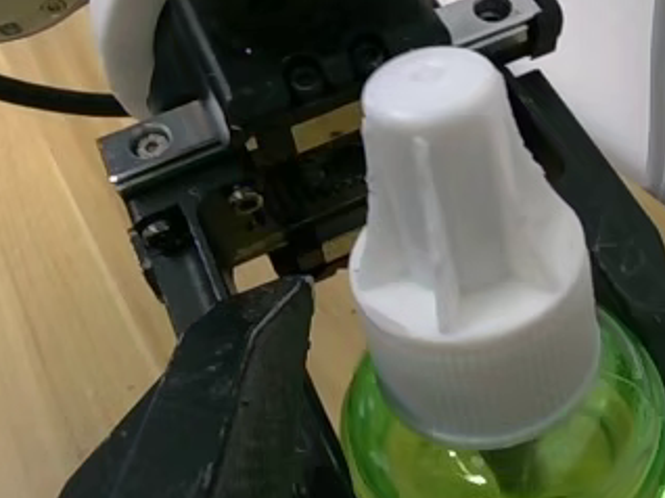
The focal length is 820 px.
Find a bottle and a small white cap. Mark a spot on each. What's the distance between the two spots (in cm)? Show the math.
Bottle: at (505, 423), depth ≈ 9.1 cm
Small white cap: at (471, 266), depth ≈ 8.4 cm
Offset across the image ≈ 1.9 cm
Depth offset = 9.1 - 8.4 = 0.7 cm
Distance = sqrt(offset across the image^2 + depth offset^2) = sqrt(1.9^2 + 0.7^2) = 2.0 cm
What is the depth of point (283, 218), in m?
0.136
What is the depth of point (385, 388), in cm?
9.6
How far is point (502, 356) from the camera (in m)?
0.085
